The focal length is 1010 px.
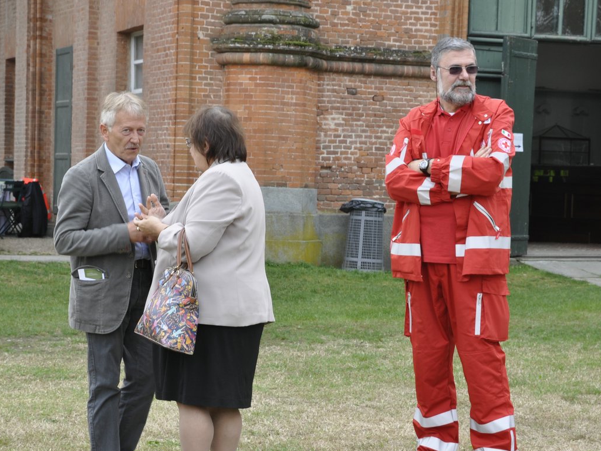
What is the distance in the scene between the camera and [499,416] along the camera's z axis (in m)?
5.01

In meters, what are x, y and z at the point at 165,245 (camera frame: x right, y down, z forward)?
(-0.57, 0.09, 4.30)

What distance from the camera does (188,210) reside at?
4.33 meters

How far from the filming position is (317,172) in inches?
578

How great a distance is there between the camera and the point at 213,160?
4.40 m

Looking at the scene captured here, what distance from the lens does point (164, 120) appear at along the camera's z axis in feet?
48.3

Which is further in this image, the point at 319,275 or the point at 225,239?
the point at 319,275

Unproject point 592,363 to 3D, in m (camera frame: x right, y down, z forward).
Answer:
(2.45, 1.16, 8.51)

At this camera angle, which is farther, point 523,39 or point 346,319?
point 523,39

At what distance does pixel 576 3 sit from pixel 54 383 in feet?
37.9

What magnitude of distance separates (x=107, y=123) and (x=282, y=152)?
9.33 meters

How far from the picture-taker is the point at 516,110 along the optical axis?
1550 centimetres

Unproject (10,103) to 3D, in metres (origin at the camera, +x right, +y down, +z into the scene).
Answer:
(-6.60, -2.78, 22.97)

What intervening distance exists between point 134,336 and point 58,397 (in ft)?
7.07

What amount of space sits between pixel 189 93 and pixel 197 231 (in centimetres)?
1034

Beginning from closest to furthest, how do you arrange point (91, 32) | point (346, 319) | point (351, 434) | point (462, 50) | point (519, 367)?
1. point (462, 50)
2. point (351, 434)
3. point (519, 367)
4. point (346, 319)
5. point (91, 32)

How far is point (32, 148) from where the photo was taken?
19.9 m

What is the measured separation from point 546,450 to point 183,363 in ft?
8.40

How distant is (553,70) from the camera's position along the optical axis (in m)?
24.4

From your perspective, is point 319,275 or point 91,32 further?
point 91,32

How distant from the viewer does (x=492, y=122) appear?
5.12m

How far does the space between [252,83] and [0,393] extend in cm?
787

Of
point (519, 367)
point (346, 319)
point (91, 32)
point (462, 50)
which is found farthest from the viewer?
point (91, 32)
